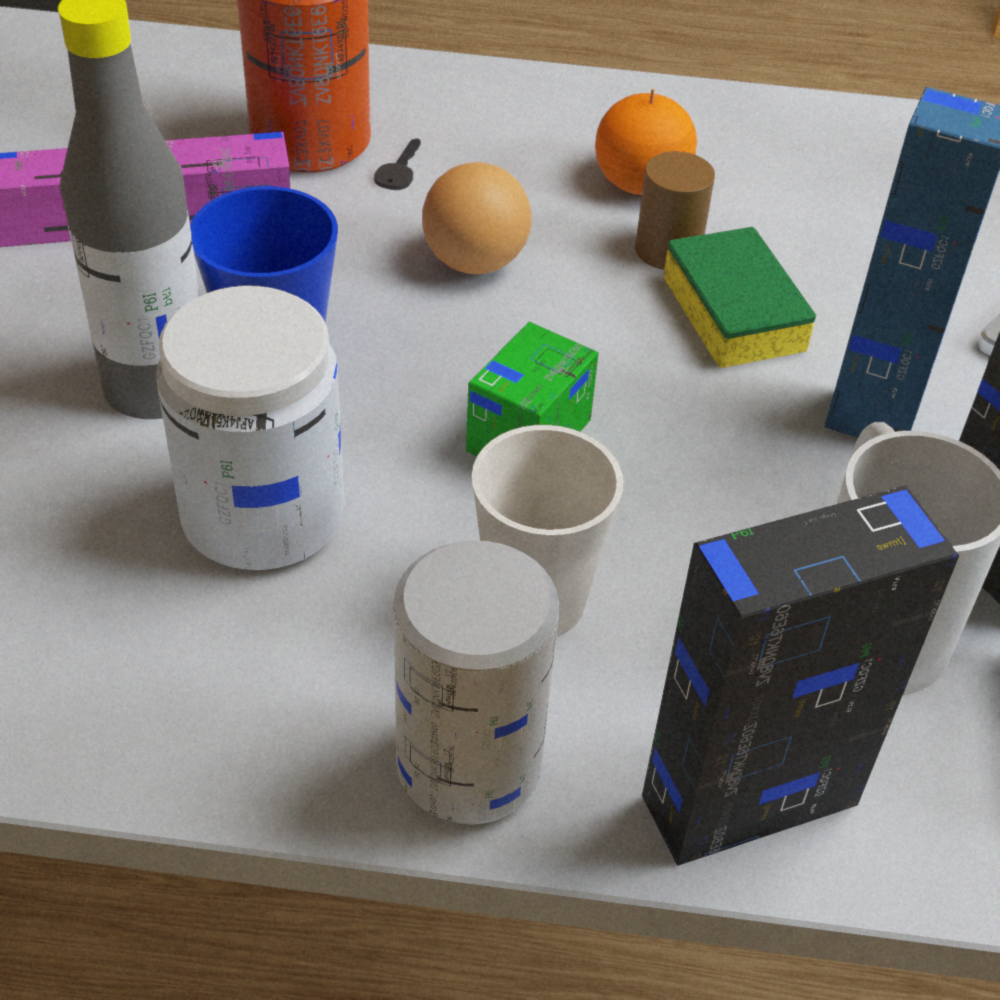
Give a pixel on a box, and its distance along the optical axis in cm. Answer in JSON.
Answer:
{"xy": [531, 387], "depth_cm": 78.3}

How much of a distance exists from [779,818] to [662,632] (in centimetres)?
12.0

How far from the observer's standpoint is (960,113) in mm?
708

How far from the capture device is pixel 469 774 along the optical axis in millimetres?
631

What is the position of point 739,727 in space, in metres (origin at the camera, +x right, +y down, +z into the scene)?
(0.093, 0.089, 0.584)

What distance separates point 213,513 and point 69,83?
47.2 cm

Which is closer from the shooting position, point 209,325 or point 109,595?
point 209,325

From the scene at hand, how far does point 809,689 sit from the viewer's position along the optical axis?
22.96 inches

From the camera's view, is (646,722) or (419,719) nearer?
(419,719)

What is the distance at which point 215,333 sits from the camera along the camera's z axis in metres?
0.695

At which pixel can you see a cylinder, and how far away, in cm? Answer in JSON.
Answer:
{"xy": [672, 203], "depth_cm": 90.1}

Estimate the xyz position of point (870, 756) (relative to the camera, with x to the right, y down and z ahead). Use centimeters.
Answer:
(16.0, 11.0, 64.7)

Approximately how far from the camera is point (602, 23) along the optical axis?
9.329 feet

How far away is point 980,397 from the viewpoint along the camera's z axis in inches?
28.33

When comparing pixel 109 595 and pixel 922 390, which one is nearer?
pixel 109 595

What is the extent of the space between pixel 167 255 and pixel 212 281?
0.051 metres

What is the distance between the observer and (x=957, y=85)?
9.008 feet

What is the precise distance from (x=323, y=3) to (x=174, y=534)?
34.6cm

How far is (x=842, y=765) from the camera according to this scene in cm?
64.3
